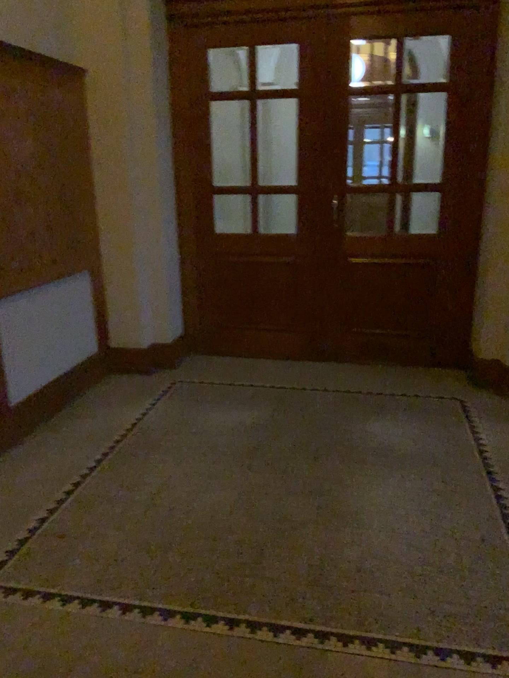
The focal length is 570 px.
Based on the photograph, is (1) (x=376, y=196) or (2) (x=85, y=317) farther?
(1) (x=376, y=196)

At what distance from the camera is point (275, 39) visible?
4.23 meters

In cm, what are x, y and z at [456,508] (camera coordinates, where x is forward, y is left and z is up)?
(267, -95, -83)

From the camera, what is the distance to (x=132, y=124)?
162 inches

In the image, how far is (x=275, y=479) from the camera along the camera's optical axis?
2953 millimetres

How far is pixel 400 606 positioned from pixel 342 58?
12.0 ft

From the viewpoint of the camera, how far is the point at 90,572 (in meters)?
2.27

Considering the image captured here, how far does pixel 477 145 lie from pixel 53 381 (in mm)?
3408

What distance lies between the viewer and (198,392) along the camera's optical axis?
4133 mm

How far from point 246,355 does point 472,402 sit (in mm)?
1877

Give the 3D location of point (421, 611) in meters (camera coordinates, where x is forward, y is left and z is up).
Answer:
(2.04, -0.61, -1.01)

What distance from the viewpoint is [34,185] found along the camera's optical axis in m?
3.38

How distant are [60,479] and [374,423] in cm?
189

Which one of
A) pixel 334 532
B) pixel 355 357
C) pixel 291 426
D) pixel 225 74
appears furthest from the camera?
pixel 355 357

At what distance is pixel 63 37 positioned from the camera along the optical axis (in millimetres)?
3717

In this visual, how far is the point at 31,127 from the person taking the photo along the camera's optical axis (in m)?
3.33

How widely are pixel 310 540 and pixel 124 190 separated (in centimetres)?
288

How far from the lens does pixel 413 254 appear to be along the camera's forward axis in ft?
14.6

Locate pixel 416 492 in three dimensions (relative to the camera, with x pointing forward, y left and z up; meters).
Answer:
(2.80, -0.80, -0.80)

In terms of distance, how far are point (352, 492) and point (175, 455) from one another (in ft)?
3.34

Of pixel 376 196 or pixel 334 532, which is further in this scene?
pixel 376 196

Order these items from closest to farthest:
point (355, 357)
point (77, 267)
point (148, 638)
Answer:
point (148, 638) < point (77, 267) < point (355, 357)

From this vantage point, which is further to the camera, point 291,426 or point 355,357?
point 355,357
